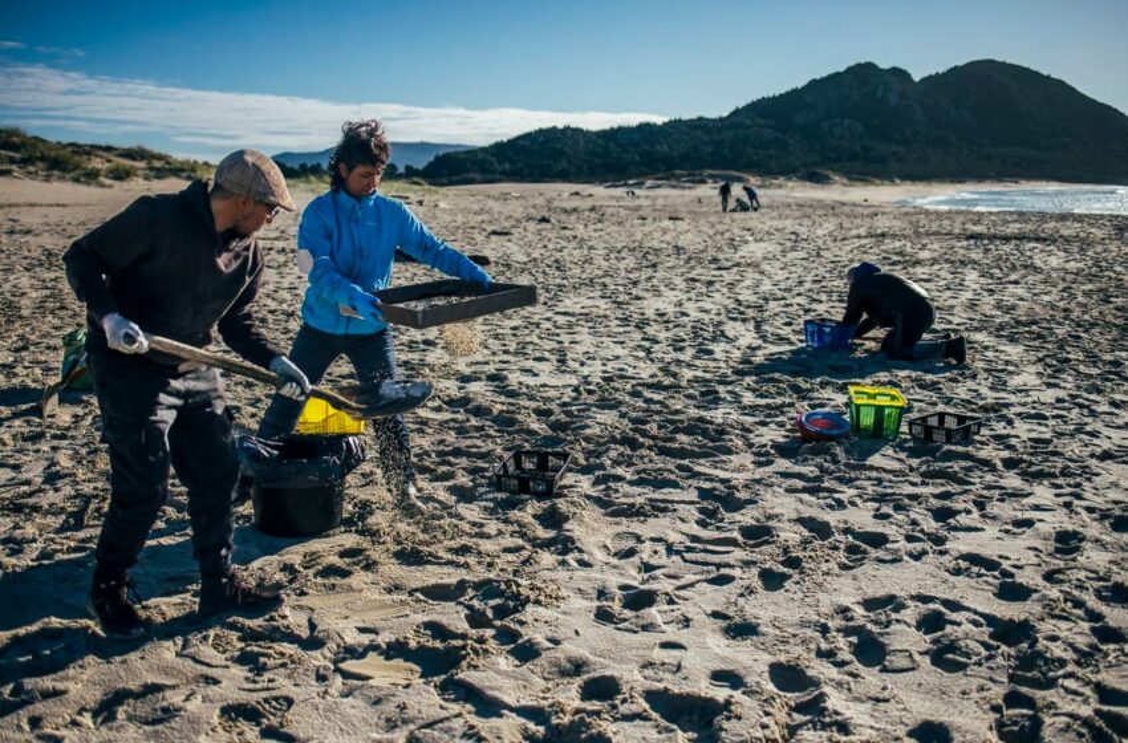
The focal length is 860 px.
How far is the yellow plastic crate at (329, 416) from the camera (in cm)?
463.3
